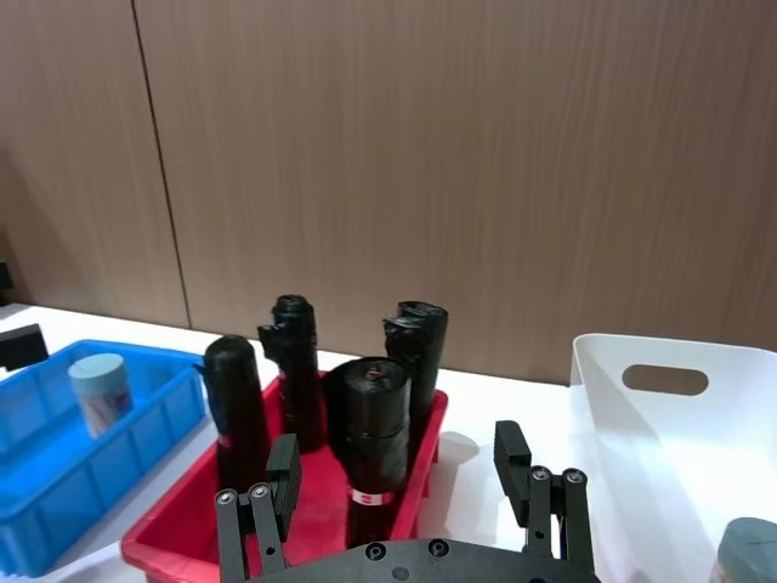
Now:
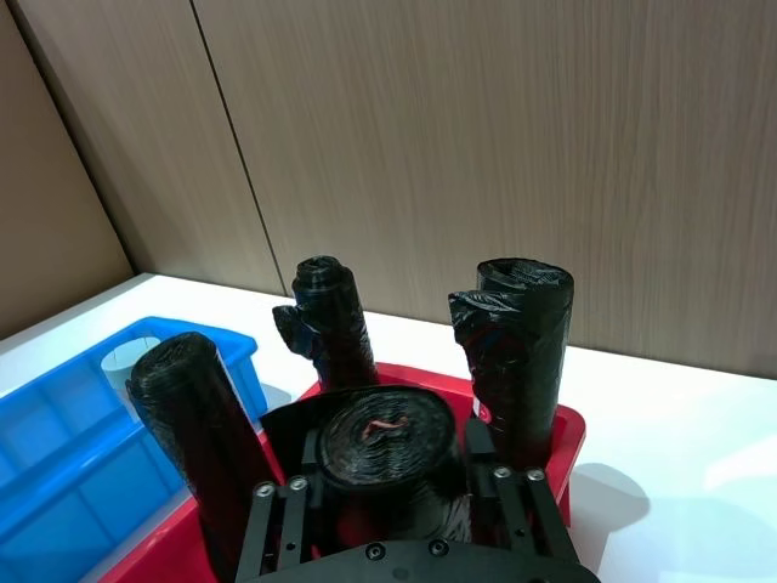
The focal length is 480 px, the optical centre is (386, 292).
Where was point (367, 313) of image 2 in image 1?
hidden
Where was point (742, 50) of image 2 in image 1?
[521, 199]
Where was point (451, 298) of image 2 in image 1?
[384, 321]
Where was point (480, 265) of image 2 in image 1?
[399, 303]
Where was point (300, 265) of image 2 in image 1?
[276, 299]
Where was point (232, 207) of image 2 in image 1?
[148, 248]
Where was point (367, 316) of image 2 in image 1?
hidden
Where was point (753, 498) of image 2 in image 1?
[528, 440]
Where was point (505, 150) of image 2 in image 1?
[392, 232]
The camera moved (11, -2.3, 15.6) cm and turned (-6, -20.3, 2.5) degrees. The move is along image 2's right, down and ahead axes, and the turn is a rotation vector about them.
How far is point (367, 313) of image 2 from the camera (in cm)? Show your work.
In image 1: hidden, so can't triangulate
Depth: about 56.5 cm
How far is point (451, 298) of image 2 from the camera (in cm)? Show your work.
In image 1: (384, 321)
Lens distortion: small
With the camera's turn undone = (384, 321) rotated by (6, 20.3, -2.5) degrees = (562, 267)
Disparity in x = 562 - 451 = 111 px
Pixels from centre = 562 - 386 = 176 px
Depth = (focal length * move right - pixels from centre * move ahead) / disparity = (480 * 11 - 176 * 15.6) / 111 = (5280 - 2745.6) / 111 = 2534.4 / 111 = 22.8 cm
